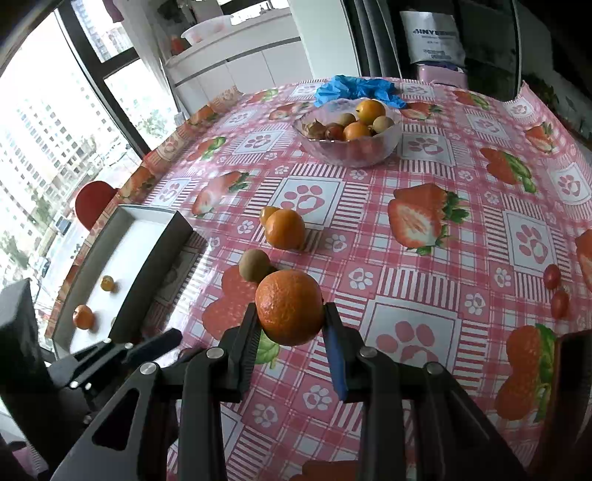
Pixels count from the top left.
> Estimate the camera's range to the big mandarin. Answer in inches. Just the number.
4
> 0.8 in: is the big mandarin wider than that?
yep
